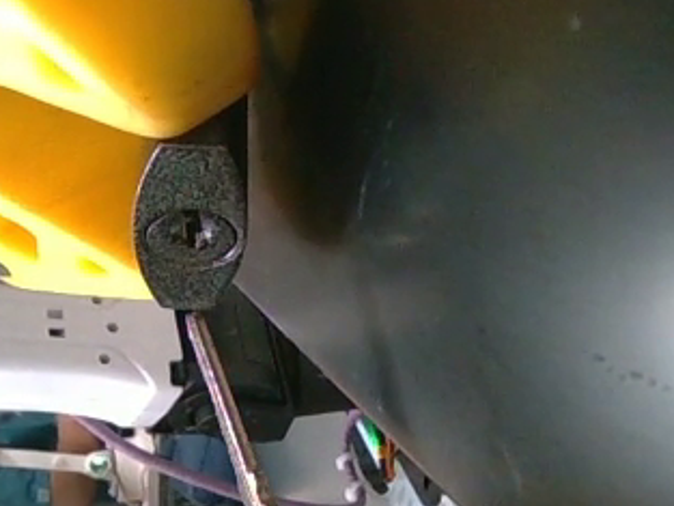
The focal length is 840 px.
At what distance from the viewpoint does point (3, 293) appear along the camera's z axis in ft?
1.302

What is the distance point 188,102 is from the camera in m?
0.085

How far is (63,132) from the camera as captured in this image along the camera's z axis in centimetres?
11.9

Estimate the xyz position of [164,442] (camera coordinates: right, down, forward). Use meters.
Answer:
(-0.098, 0.108, 0.469)

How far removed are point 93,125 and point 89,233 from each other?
0.018 meters

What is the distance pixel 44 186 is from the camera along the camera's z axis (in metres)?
0.114

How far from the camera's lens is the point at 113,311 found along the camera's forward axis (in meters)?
0.425

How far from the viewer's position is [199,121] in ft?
0.285

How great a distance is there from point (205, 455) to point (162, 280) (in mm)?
408

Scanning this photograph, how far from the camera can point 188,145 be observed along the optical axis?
0.086 metres

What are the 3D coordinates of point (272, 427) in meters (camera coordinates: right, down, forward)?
(-0.037, 0.099, 0.474)

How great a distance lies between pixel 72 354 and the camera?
1.318ft

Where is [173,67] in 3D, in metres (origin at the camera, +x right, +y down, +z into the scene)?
(-0.016, -0.018, 0.084)

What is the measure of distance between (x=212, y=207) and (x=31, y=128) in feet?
0.131

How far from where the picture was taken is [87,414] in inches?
17.00

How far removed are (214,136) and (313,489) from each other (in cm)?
63.1
